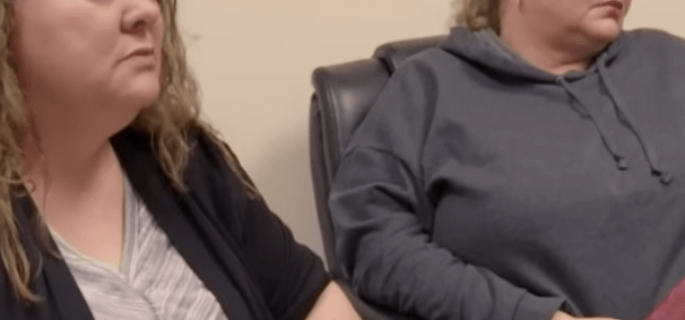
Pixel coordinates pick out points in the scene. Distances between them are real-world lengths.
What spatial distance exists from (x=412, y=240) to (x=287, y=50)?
533 mm

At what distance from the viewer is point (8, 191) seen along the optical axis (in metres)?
1.21

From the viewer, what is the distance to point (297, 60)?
220 cm

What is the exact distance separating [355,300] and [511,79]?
431mm

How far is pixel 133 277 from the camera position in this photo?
1.31 meters

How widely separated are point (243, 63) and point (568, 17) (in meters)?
0.56

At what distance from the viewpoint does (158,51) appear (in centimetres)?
134

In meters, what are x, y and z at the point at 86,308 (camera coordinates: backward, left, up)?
(-1.22, 0.25, -0.14)

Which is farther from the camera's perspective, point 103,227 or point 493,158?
point 493,158

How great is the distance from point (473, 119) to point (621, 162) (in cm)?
23

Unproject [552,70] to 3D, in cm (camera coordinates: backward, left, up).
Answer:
(-203, -34, 14)

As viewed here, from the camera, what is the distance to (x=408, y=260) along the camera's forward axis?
1.76 metres

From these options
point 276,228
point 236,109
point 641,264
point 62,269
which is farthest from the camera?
point 236,109

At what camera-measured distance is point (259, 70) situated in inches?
85.8

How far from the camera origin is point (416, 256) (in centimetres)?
177

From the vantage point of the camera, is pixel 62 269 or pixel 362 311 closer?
pixel 62 269

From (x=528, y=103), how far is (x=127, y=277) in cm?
84

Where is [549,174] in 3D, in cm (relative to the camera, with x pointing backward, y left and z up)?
(-183, -30, -2)

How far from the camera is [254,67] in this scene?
2175 millimetres

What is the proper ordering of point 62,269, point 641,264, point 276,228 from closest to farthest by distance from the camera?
point 62,269 < point 276,228 < point 641,264

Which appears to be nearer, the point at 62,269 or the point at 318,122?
the point at 62,269

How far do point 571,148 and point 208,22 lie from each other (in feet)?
2.16

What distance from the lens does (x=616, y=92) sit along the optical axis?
1.96 m
